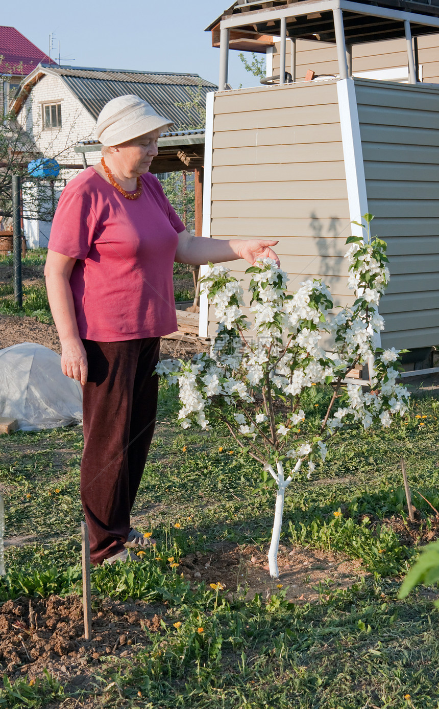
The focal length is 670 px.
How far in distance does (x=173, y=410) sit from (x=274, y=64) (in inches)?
221

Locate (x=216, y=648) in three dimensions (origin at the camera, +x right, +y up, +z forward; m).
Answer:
(-0.01, -1.01, 2.32)

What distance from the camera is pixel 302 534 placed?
326 cm

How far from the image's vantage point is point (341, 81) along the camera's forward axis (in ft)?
18.5

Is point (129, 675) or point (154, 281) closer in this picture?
point (129, 675)

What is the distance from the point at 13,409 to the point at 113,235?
3281 millimetres

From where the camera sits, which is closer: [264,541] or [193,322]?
[264,541]

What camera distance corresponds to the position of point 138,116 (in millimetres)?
2646

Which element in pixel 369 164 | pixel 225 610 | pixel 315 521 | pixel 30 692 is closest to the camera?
pixel 30 692

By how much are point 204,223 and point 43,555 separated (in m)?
4.48

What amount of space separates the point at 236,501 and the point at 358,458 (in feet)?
3.79

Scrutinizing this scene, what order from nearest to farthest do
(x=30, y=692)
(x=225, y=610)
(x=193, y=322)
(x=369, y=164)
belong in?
(x=30, y=692) < (x=225, y=610) < (x=369, y=164) < (x=193, y=322)

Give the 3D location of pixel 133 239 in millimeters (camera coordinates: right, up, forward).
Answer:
(-349, 464, 2736)

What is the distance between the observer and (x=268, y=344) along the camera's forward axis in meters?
2.81

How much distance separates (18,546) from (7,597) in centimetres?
67

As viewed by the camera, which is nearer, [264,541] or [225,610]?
[225,610]

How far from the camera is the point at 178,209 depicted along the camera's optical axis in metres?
17.1

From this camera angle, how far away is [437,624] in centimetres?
254

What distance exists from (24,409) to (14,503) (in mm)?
1713

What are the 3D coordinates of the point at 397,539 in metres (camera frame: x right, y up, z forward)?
(0.81, -0.85, 3.08)

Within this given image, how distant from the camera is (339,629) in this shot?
2471mm

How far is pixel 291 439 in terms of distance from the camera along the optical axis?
343 centimetres

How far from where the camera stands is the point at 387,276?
9.27ft
